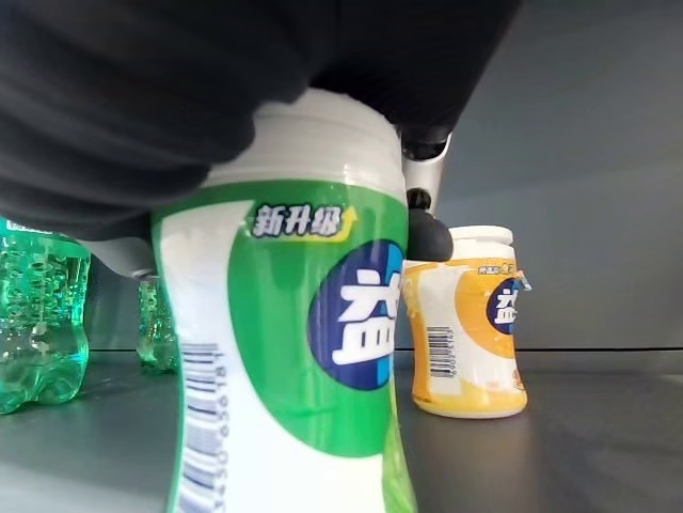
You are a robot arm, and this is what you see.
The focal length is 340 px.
Nearer to camera: the surface at (557, 115), or the surface at (298, 219)?

Going with the surface at (298, 219).

Camera distance of the surface at (59, 357)?

Maybe 20.2 cm.

Taking the surface at (291, 200) as the reference, how far behind it is the surface at (173, 361) in depth?

Looks like 22.5 cm.

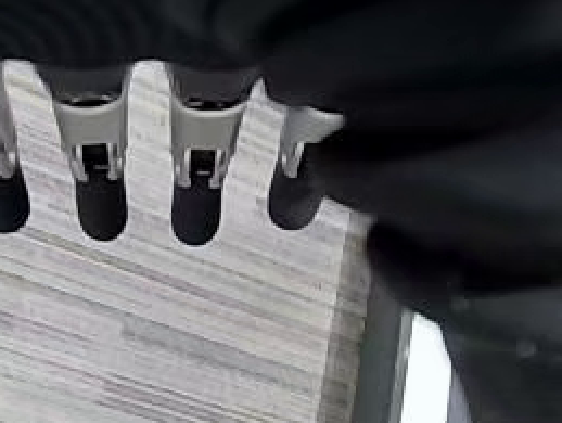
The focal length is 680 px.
Nearer to camera: the surface at (222, 345), or the surface at (200, 59)?

Going with the surface at (200, 59).

Camera distance of the surface at (281, 207)?

Maybe 17.1 cm.

Taking the surface at (558, 348) as the reference, how far behind it is the surface at (330, 172) in depth?

Looks like 2.2 cm.

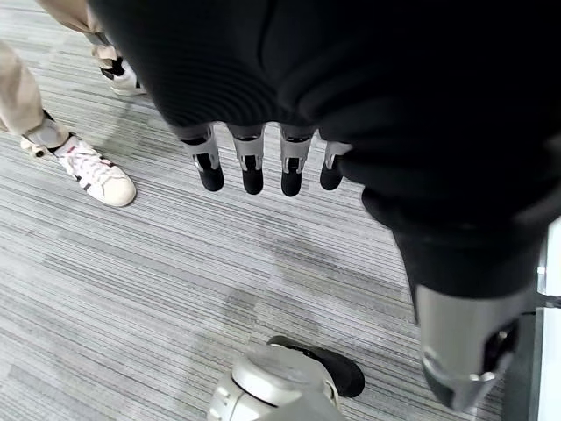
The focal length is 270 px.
Nearer to camera: the surface at (236, 351), or the surface at (23, 260)?

Going with the surface at (236, 351).

Camera distance of the surface at (135, 401)?

Maybe 51.6 cm.

Taking the surface at (184, 279) as the reference, how far behind it is the surface at (92, 132) in depth?

Looks like 14.8 cm.

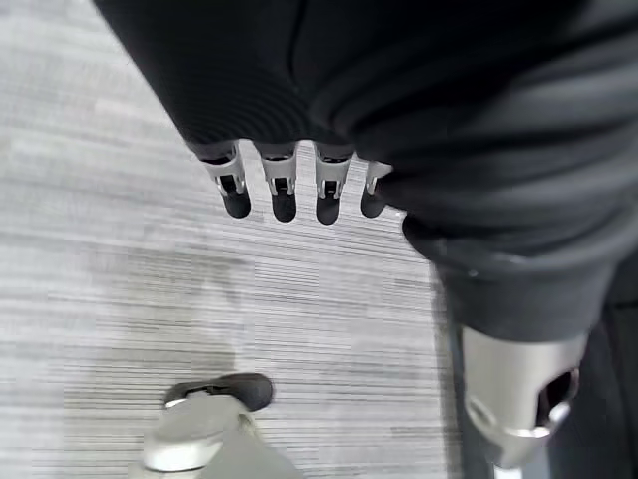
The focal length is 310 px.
Nearer to camera: the surface at (484, 340), or the surface at (59, 159)?

Going with the surface at (484, 340).

Camera distance of the surface at (220, 255)?

Maybe 61.7 cm.

Taking the surface at (540, 191) as the reference, how far behind it is the surface at (336, 287) in depth?

Looks like 61.7 cm.

